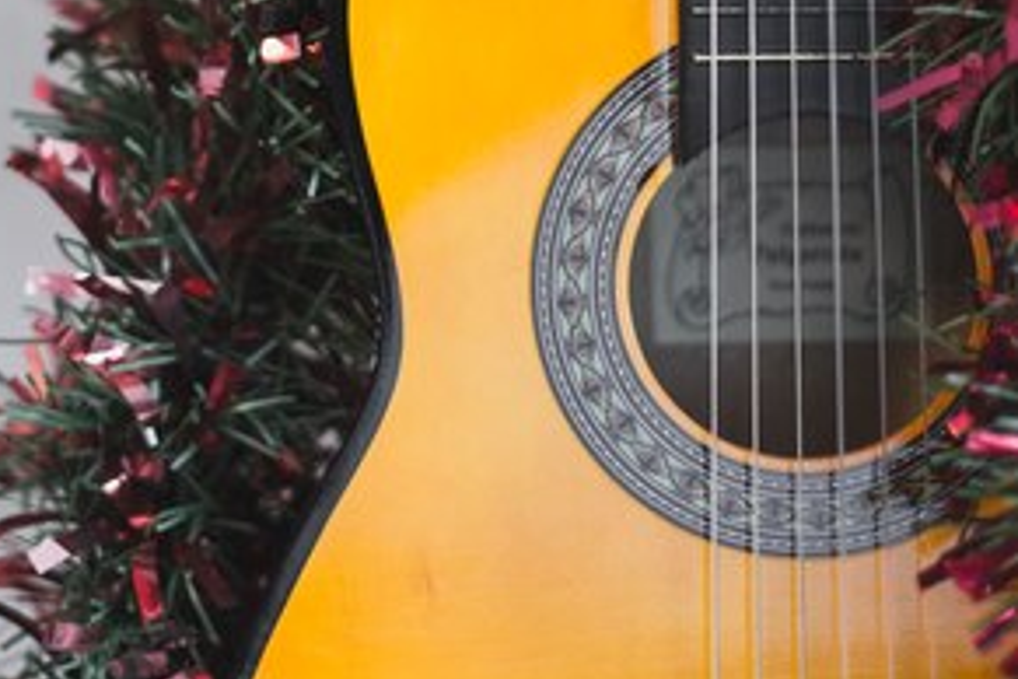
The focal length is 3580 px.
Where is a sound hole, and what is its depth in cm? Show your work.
Location: (799, 285)
Endpoints: (708, 428), (897, 138)
Apparent size = √((897 - 708)² + (428 - 138)²) = 346 px
Real size ≈ 9.3 cm
Distance = focal length · real size / apparent size = 3580 · 9.3 / 346 = 96.2 cm
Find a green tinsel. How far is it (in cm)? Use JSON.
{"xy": [236, 197], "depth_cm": 101.2}
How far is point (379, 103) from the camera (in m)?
0.961
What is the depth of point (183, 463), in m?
0.986
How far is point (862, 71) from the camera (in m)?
0.961
